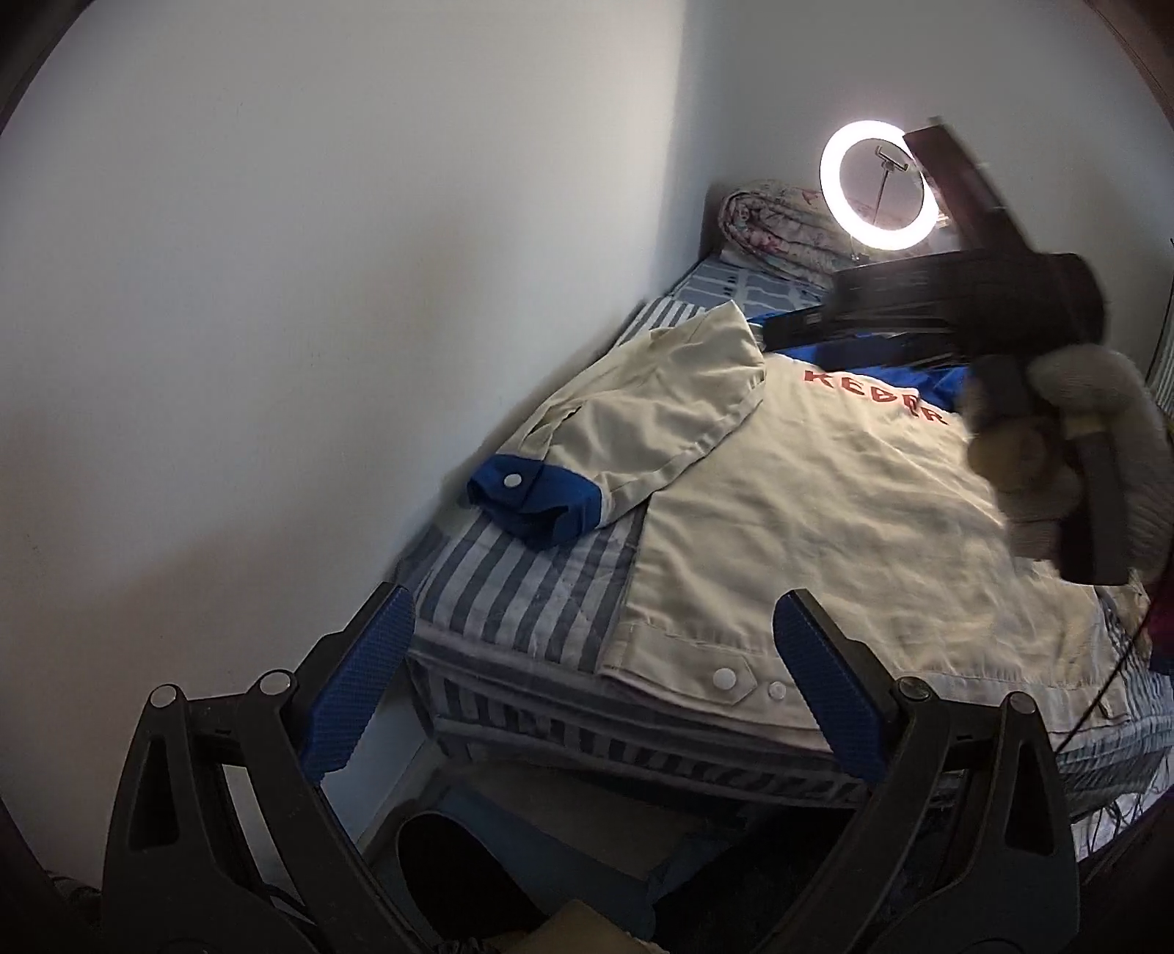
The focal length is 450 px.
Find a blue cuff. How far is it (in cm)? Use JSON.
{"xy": [544, 505], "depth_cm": 34.7}
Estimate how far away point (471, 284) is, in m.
0.34
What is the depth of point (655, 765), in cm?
28.6
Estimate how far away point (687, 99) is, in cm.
69.5
